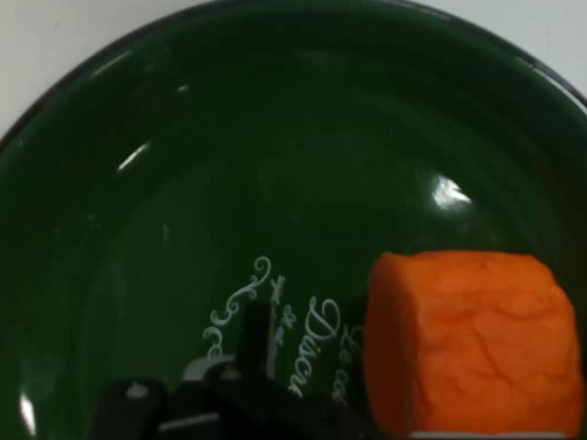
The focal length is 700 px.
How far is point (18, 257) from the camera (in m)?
0.222
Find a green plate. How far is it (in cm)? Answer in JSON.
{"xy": [172, 170], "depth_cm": 24.2}
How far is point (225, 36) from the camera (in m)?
0.238
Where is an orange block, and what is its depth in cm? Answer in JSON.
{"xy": [475, 339], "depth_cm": 17.6}
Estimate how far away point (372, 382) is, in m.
0.209
